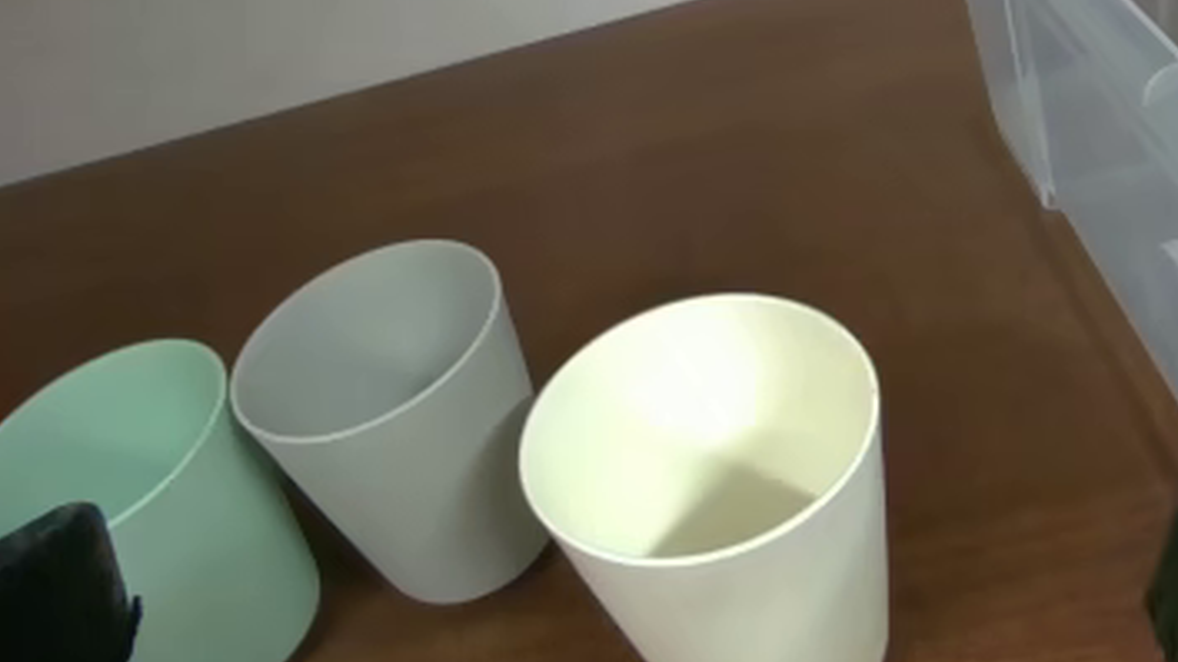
To be horizontally centred in the photo, the mint green cup at [121, 440] would need to move right.
Left/right direction to push the mint green cup at [121, 440] to the white cup at [377, 367]: right.
